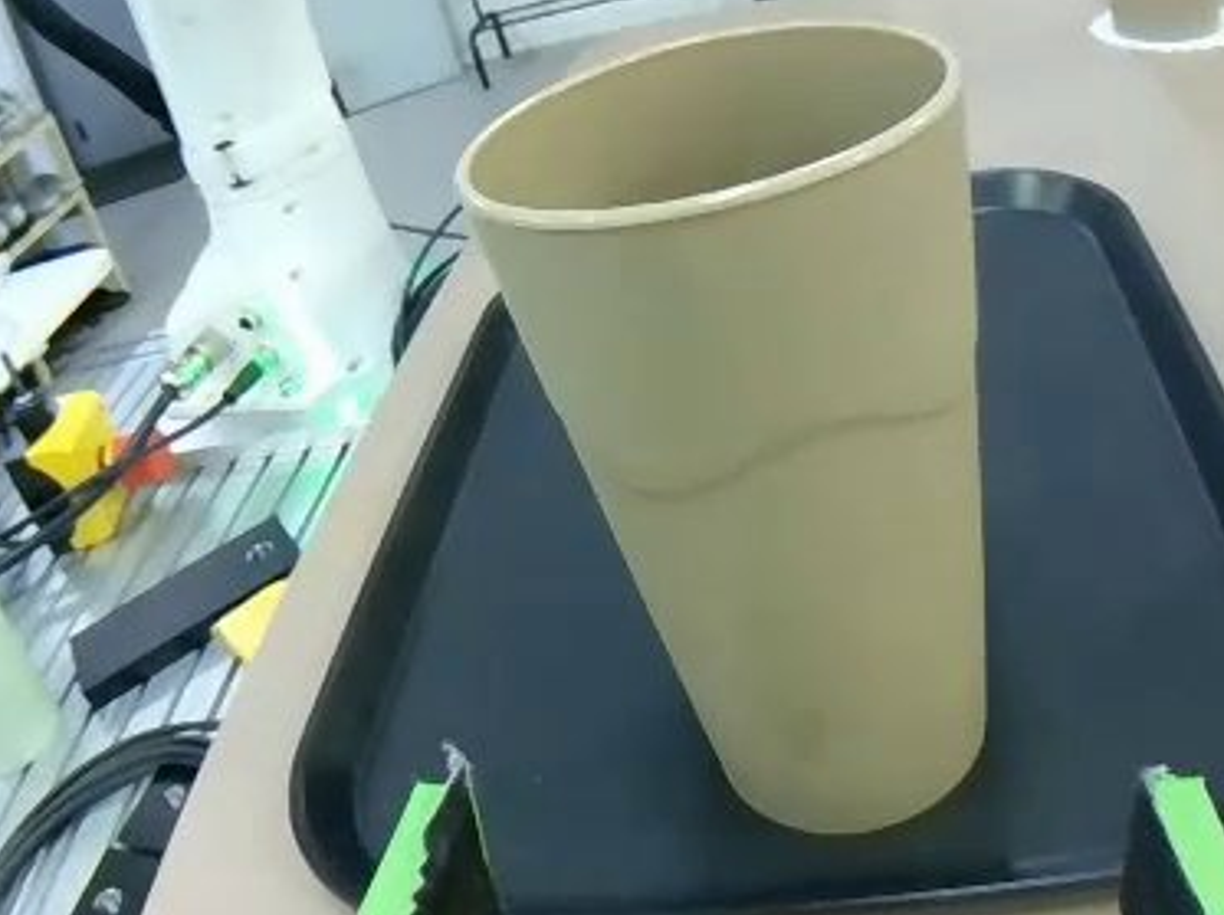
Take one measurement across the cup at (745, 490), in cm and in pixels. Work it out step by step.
Real span ≈ 16.8 cm
Opposite edges: (700, 40), (778, 820)
Span in the image = √((778 - 700)² + (820 - 40)²) = 784 px
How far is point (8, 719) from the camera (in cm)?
53.0
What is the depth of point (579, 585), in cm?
34.9
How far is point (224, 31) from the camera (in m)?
0.617
